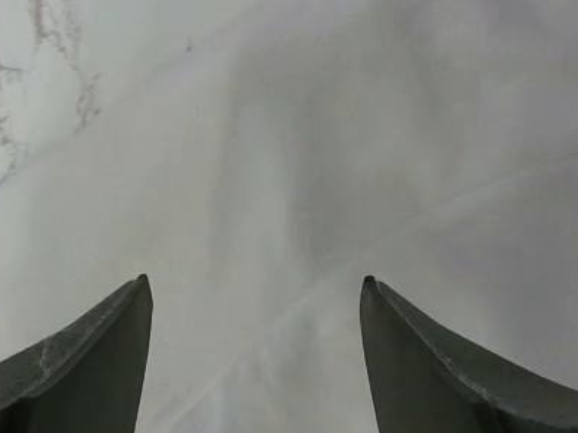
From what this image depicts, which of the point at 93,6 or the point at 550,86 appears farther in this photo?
the point at 93,6

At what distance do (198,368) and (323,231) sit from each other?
7.5 centimetres

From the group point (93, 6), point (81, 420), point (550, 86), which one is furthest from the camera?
point (93, 6)

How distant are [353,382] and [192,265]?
0.247 ft

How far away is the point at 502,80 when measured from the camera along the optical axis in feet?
0.62

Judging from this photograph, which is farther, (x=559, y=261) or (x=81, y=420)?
(x=559, y=261)

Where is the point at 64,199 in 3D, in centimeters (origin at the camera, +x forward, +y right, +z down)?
(24.6, -9.8, -0.7)

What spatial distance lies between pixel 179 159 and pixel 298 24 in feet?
0.23

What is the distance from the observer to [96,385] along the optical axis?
0.10 m

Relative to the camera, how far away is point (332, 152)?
20.9 centimetres

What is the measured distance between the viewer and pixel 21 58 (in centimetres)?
25.2

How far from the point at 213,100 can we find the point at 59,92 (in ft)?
0.24

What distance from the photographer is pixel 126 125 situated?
23.5 centimetres

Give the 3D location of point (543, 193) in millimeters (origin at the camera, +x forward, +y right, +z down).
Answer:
(187, 81, -7)

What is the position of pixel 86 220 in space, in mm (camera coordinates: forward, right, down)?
(243, -87, 2)

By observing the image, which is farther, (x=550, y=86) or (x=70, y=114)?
(x=70, y=114)

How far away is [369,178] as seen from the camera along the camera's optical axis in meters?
0.20

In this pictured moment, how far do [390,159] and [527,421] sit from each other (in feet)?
0.48

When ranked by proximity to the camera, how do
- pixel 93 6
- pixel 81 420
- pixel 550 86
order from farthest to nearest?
1. pixel 93 6
2. pixel 550 86
3. pixel 81 420

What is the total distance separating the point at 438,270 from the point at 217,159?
0.09m

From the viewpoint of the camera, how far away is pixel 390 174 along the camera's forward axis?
20.2cm

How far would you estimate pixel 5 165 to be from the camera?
0.26m

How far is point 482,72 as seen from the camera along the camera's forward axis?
0.19m
